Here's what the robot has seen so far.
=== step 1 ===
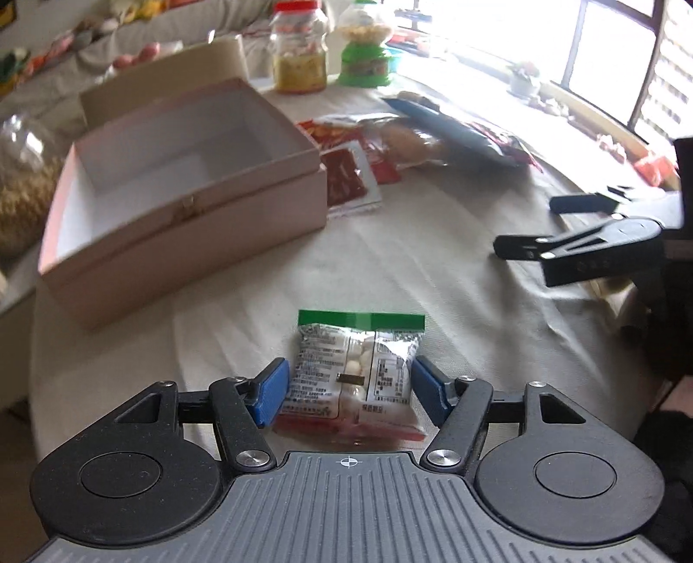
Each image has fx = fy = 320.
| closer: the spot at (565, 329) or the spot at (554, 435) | The spot at (554, 435) |
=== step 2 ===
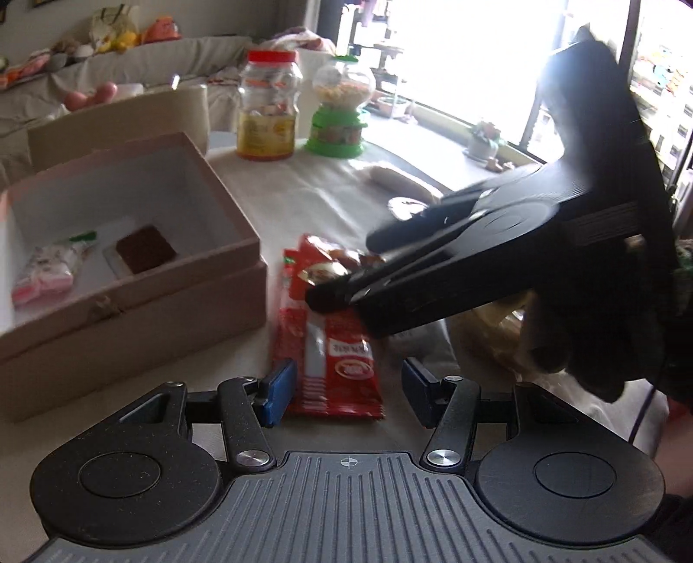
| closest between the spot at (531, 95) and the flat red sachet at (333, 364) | The flat red sachet at (333, 364) |
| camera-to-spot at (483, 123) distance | 228.8 cm |
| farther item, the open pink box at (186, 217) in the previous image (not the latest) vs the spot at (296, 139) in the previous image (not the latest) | The spot at (296, 139) in the previous image (not the latest) |
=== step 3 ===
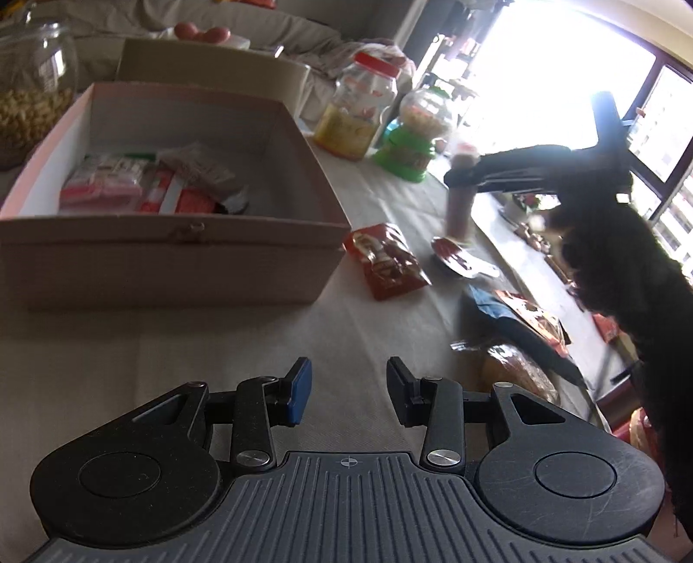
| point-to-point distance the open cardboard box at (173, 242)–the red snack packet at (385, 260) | 17.6 cm |
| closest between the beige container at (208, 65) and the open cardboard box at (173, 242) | The open cardboard box |
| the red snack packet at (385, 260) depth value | 27.0 cm |
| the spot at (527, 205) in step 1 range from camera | 26.3 cm |
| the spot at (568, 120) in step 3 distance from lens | 210.6 cm |
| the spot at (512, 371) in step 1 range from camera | 16.6 cm |
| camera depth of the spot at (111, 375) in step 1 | 15.5 cm |
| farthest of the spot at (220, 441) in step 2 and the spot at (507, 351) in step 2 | The spot at (507, 351) in step 2 |
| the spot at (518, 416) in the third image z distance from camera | 7.0 cm |
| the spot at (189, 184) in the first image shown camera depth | 26.4 cm |
